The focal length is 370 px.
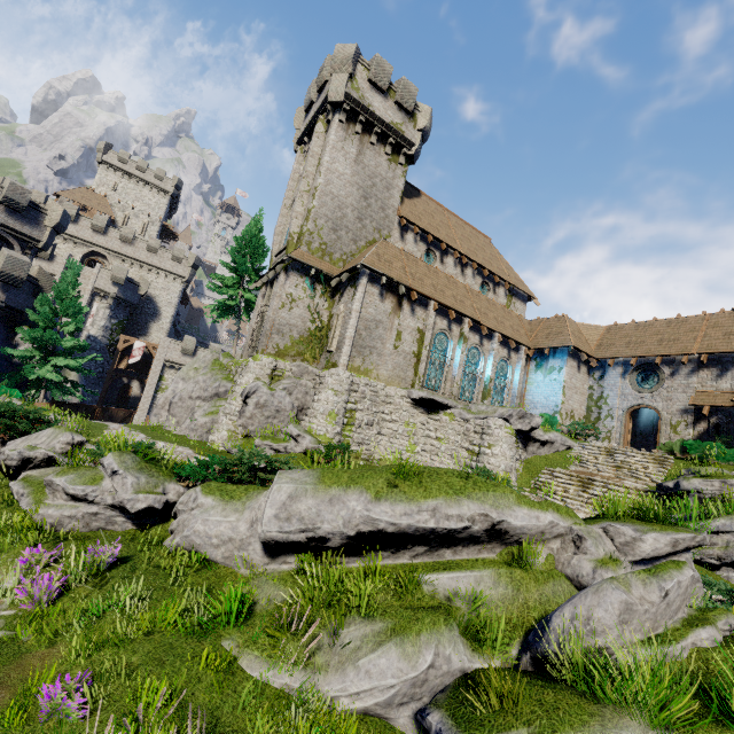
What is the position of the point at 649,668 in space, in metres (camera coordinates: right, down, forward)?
(3.28, 3.49, 4.26)

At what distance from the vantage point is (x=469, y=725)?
15.3 feet

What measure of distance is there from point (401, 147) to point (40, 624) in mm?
28241

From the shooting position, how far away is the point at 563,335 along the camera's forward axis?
25688 mm

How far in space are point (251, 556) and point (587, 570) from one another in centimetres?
715

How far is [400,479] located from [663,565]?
482 cm

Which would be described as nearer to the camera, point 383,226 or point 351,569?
point 351,569

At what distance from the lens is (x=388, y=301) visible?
68.2ft

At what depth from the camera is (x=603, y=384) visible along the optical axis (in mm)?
25109

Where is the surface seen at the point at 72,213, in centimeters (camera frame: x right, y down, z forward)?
(-3492, -1817, 4356)

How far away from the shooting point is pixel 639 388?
2347cm

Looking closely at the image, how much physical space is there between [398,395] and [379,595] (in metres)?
13.2

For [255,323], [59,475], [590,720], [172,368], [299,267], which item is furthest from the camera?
[172,368]

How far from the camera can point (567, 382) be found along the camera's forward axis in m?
24.7

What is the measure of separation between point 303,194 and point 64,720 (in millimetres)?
23593

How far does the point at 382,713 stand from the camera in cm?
581

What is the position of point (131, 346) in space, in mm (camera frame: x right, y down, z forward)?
(-30123, -2565, 46906)

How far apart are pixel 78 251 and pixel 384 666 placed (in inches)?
2187

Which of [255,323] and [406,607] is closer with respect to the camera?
[406,607]

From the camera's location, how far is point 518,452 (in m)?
18.8

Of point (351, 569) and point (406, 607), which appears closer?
point (406, 607)

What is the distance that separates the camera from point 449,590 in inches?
278

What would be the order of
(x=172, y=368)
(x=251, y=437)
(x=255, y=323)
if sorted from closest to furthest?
(x=251, y=437)
(x=255, y=323)
(x=172, y=368)
